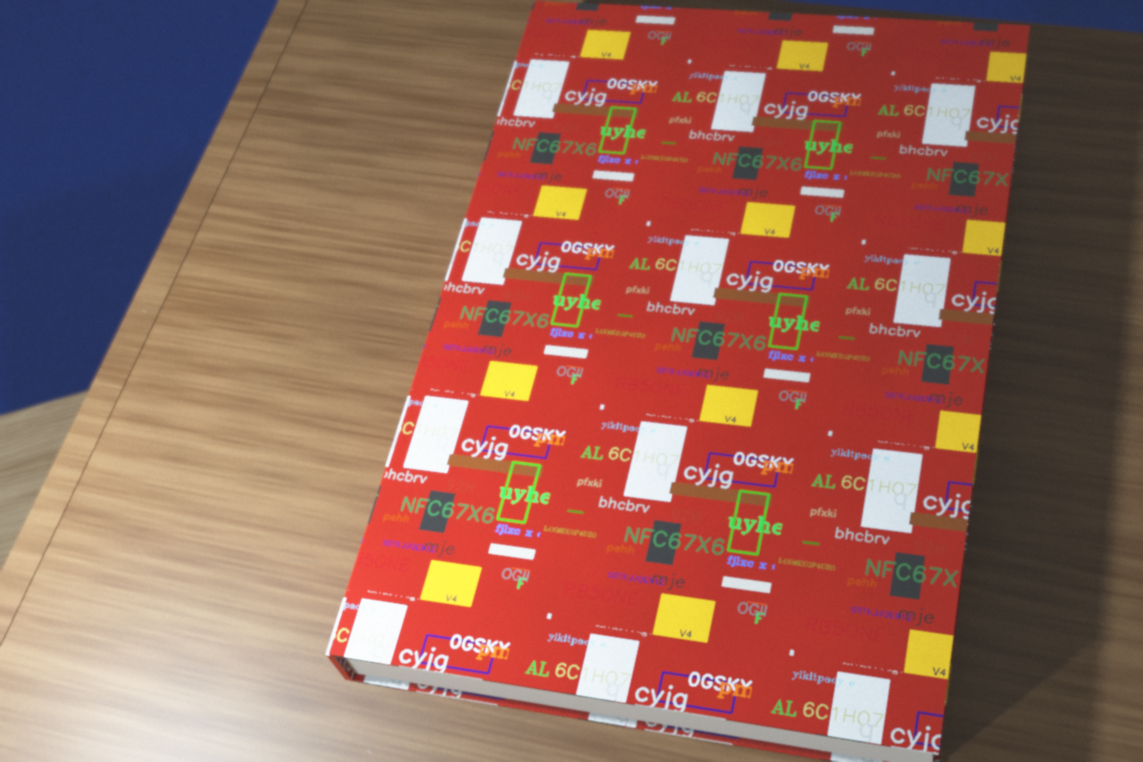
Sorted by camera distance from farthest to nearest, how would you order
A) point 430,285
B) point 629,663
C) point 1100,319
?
point 430,285 → point 1100,319 → point 629,663

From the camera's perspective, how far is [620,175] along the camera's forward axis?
479 millimetres

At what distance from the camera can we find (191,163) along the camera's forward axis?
7.606ft

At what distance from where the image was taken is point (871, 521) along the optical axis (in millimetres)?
409

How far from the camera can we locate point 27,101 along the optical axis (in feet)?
8.002

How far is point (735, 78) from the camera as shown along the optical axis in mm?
490

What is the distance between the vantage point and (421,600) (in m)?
0.419

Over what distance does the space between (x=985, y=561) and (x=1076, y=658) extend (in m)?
0.033

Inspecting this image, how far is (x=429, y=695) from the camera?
0.425 m

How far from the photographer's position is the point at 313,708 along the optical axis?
42.9 centimetres

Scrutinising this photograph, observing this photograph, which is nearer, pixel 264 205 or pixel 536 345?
pixel 536 345

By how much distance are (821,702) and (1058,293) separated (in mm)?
141

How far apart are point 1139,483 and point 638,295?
13.9cm

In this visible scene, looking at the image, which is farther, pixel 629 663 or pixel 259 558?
pixel 259 558

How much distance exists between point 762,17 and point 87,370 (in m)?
1.799

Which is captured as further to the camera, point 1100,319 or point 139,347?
point 139,347

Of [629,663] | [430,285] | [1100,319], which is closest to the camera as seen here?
[629,663]

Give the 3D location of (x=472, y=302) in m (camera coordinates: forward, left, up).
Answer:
(0.464, 0.028, 0.022)

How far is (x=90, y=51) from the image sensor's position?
2.471m

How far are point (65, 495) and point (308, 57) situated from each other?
169 millimetres

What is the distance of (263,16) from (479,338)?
82.70 inches

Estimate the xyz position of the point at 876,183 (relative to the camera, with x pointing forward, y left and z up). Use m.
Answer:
(0.462, -0.085, 0.055)

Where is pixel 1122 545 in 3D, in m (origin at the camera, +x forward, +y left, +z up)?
(0.414, -0.137, -0.041)
